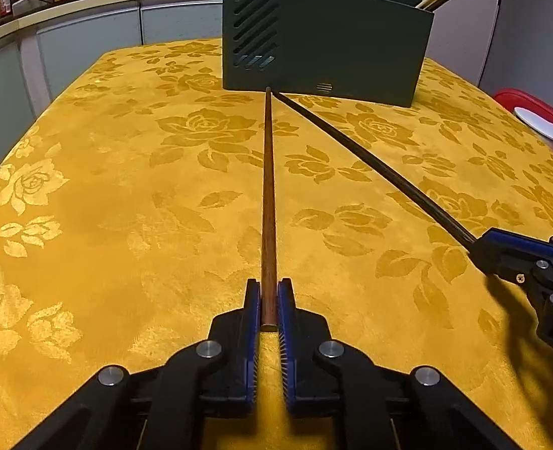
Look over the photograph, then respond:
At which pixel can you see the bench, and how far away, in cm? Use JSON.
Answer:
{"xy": [73, 192], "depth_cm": 17.0}

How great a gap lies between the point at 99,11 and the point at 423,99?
91.5cm

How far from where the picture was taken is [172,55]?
1.278 ft

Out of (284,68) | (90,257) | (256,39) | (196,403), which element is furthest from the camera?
(284,68)

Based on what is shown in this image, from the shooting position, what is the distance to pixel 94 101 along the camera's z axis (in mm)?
271

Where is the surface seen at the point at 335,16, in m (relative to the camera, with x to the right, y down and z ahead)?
(0.056, -0.191, 0.236)

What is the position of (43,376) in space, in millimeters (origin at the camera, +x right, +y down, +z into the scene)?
(-96, 64, 90)

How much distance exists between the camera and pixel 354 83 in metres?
0.29

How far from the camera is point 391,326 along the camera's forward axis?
12.5cm

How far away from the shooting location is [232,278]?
13.8cm

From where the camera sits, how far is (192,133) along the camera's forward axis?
22.6 centimetres

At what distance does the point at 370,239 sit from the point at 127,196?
14.3 centimetres

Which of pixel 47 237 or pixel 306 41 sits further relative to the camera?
pixel 306 41

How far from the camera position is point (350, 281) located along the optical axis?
142 mm

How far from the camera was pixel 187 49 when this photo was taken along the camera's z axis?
416 mm

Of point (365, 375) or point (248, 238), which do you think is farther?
point (248, 238)

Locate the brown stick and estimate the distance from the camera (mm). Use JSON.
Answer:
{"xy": [268, 182], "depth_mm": 188}

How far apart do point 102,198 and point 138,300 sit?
80 millimetres

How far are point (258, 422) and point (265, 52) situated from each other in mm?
292
